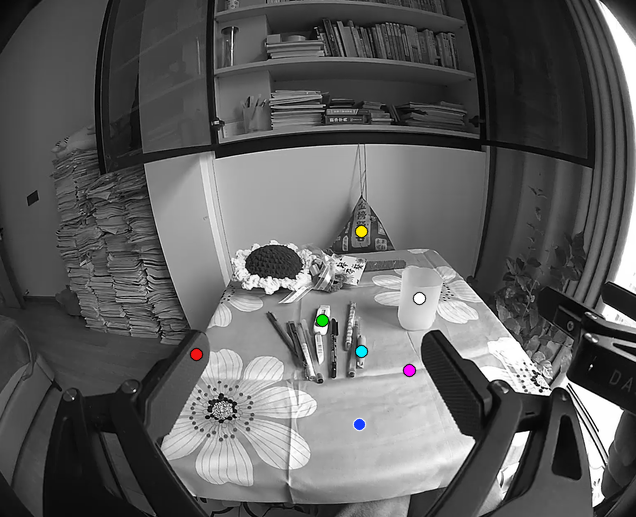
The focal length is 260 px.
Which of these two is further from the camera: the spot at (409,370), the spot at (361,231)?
The spot at (361,231)

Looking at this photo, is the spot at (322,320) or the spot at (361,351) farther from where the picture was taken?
The spot at (322,320)

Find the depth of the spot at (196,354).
9.3cm

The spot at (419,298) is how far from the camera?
39.3cm

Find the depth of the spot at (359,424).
27.1cm

